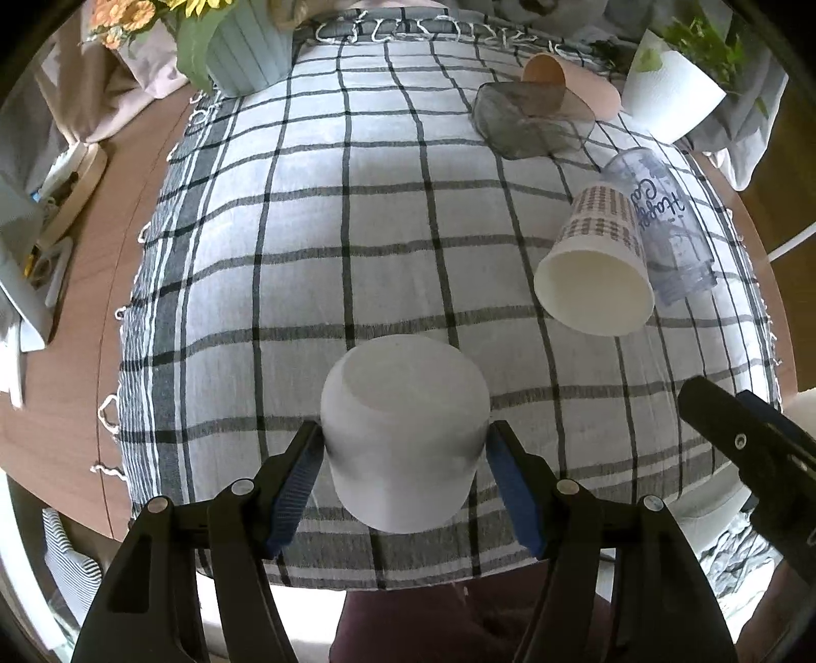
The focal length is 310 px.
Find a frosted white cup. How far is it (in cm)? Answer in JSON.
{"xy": [403, 404], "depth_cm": 9.8}
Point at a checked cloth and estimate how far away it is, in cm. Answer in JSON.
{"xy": [335, 208], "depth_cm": 20.0}
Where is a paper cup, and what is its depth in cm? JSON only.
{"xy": [590, 281], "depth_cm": 14.8}
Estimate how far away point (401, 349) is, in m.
0.112
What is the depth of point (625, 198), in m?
0.154
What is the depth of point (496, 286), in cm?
19.0
